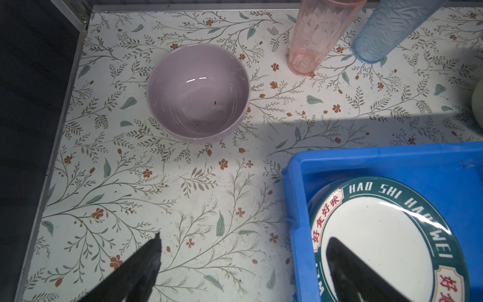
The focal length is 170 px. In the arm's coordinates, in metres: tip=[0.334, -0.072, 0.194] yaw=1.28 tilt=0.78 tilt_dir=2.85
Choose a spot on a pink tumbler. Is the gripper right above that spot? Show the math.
Pink tumbler: at (326, 17)
Where the gripper would land: (239, 223)
Offset right in the image ≈ 0.115 m
Offset up in the image ≈ 0.245 m
Image right, in the arm's axes = (cos(yaw), sin(yaw)) = (cos(1.28), sin(1.28)) = (0.287, 0.958)
Image up, in the arm's axes = (-sin(yaw), cos(yaw)) = (-0.958, 0.287)
Move = offset right × image right + offset up × image up = 0.115 × (0.287, 0.958) + 0.245 × (-0.958, 0.287) = (-0.202, 0.180) m
New position = tip + move = (0.334, -0.072) + (-0.202, 0.180) = (0.132, 0.108) m
Distance to move = √((-0.202)² + 0.180²) = 0.271 m
Lined up (within 0.02 m)? 0.271 ≥ 0.02, so no
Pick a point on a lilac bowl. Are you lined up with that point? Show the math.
Lilac bowl: at (198, 82)
Where the gripper would land: (239, 223)
Offset right in the image ≈ -0.078 m
Offset up in the image ≈ 0.239 m
Image right, in the arm's axes = (cos(yaw), sin(yaw)) = (cos(1.28), sin(1.28)) = (0.287, 0.958)
Image up, in the arm's axes = (-sin(yaw), cos(yaw)) = (-0.958, 0.287)
Move = offset right × image right + offset up × image up = -0.078 × (0.287, 0.958) + 0.239 × (-0.958, 0.287) = (-0.251, -0.006) m
New position = tip + move = (0.334, -0.072) + (-0.251, -0.006) = (0.083, -0.078) m
Distance to move = √((-0.251)² + (-0.006)²) = 0.251 m
Lined up (within 0.02 m)? 0.251 ≥ 0.02, so no
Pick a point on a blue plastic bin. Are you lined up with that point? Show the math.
Blue plastic bin: at (440, 169)
Where the gripper would land: (239, 223)
Offset right in the image ≈ 0.345 m
Offset up in the image ≈ 0.079 m
Image right, in the arm's axes = (cos(yaw), sin(yaw)) = (cos(1.28), sin(1.28)) = (0.287, 0.958)
Image up, in the arm's axes = (-sin(yaw), cos(yaw)) = (-0.958, 0.287)
Move = offset right × image right + offset up × image up = 0.345 × (0.287, 0.958) + 0.079 × (-0.958, 0.287) = (0.023, 0.353) m
New position = tip + move = (0.334, -0.072) + (0.023, 0.353) = (0.357, 0.281) m
Distance to move = √(0.023² + 0.353²) = 0.354 m
Lined up (within 0.02 m)? 0.354 ≥ 0.02, so no
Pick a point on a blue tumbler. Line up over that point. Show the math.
Blue tumbler: at (398, 16)
Where the gripper would land: (239, 223)
Offset right in the image ≈ 0.248 m
Offset up in the image ≈ 0.286 m
Image right, in the arm's axes = (cos(yaw), sin(yaw)) = (cos(1.28), sin(1.28)) = (0.287, 0.958)
Image up, in the arm's axes = (-sin(yaw), cos(yaw)) = (-0.958, 0.287)
Move = offset right × image right + offset up × image up = 0.248 × (0.287, 0.958) + 0.286 × (-0.958, 0.287) = (-0.203, 0.320) m
New position = tip + move = (0.334, -0.072) + (-0.203, 0.320) = (0.131, 0.248) m
Distance to move = √((-0.203)² + 0.320²) = 0.379 m
Lined up already (within 0.02 m)? 0.379 ≥ 0.02, so no
